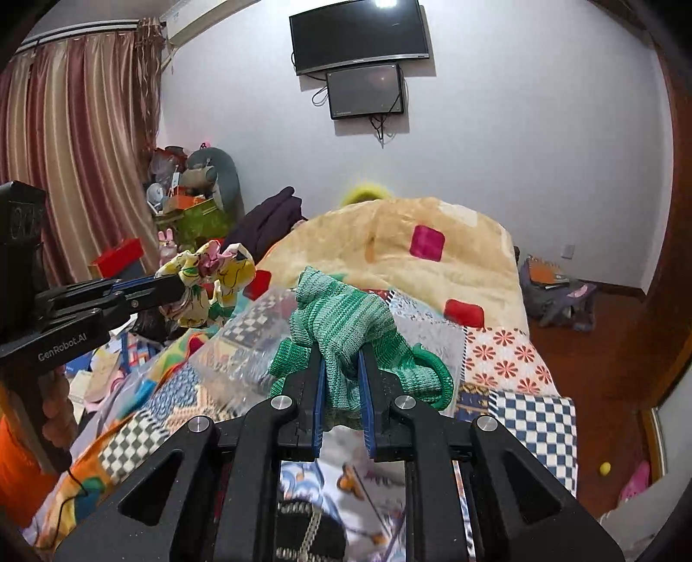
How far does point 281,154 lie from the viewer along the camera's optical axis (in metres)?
1.512

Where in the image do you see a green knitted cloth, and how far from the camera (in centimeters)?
[342,320], 12.0 centimeters

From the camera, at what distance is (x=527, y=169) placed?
1.066 meters

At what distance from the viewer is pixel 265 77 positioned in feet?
4.064

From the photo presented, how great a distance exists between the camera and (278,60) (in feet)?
3.789

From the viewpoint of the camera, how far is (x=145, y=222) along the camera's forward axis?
147.9 cm

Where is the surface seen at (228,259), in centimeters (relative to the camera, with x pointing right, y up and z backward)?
(-8.3, 2.0, -19.0)

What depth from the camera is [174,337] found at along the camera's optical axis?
0.714 metres

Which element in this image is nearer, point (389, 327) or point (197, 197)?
point (389, 327)

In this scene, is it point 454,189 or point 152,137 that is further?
point 152,137

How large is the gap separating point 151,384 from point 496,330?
756mm

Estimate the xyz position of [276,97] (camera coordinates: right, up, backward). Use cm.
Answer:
(-37.6, 115.7, -130.3)

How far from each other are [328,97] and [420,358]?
1472 millimetres

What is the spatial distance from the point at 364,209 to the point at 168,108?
2104mm

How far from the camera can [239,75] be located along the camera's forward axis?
4.131 ft

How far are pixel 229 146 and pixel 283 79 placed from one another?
0.616 m

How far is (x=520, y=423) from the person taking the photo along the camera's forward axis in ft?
0.737

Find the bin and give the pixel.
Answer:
(255, 346)

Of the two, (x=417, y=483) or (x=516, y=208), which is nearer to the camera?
(x=417, y=483)
